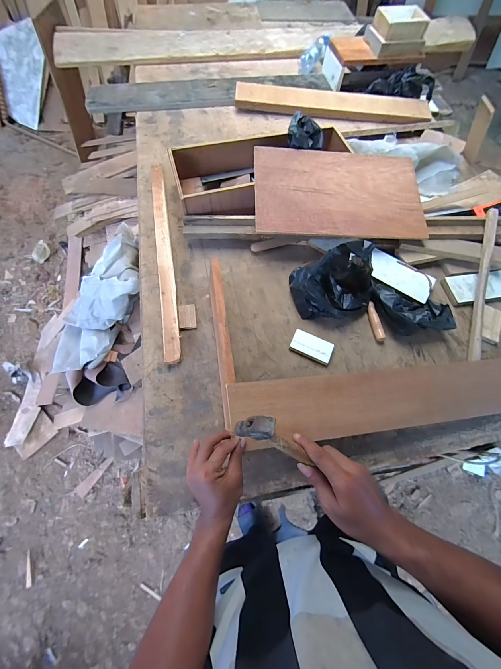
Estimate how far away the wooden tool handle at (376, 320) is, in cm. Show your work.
Endpoints: (369, 303), (382, 343)
Actual size ≈ 11.4 cm
Size in pixels = √((382 - 369)² + (343 - 303)²) = 42 px
Focal length ≈ 270 px
Distance from the camera = focal length · actual size / size in pixels = 270 · 11.4 / 42 = 73.3 cm
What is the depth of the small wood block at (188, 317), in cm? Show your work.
Endpoints: (187, 304), (187, 330)
Actual size ≈ 6.7 cm
Size in pixels = 330 - 304 = 26 px
Distance from the camera = focal length · actual size / size in pixels = 270 · 6.7 / 26 = 69.6 cm
